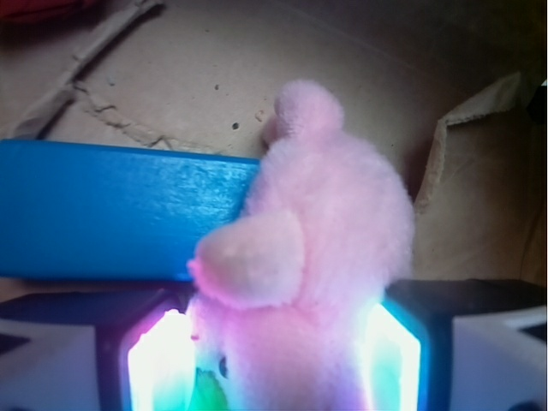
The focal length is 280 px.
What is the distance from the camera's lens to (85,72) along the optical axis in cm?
9.5

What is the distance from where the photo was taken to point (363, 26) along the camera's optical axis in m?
0.116

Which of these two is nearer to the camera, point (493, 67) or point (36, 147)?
point (36, 147)

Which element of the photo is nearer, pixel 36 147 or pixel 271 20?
pixel 36 147

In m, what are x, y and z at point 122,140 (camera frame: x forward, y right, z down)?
(0.092, -0.046, -0.023)

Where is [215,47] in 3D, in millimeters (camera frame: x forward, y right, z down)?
(104, -17, -61)

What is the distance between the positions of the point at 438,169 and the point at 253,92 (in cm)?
7.5

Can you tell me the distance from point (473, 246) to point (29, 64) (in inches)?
6.93

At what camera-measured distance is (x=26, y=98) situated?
8.9cm

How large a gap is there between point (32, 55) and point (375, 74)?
13.1 centimetres

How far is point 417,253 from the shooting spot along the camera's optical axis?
0.097 metres

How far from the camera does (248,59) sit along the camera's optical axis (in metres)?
0.105

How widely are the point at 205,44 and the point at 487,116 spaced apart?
0.398 feet

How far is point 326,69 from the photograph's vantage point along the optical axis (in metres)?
0.110

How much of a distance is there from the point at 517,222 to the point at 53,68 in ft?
0.614

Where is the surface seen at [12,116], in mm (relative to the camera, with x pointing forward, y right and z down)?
(87, -83, -31)

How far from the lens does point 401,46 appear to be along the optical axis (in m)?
0.118

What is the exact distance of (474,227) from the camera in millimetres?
103

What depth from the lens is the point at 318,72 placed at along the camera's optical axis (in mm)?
109

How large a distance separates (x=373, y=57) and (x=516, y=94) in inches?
2.79
